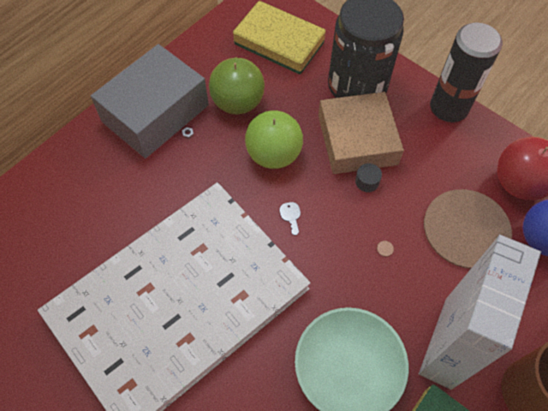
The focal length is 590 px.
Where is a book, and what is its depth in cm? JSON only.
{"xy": [173, 304], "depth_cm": 64.1}
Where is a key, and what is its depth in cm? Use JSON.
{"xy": [290, 215], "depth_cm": 71.2}
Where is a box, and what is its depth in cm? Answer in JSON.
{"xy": [481, 313], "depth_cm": 47.8}
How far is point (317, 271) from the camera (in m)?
0.68
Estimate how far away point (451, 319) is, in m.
0.57
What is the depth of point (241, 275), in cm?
65.7
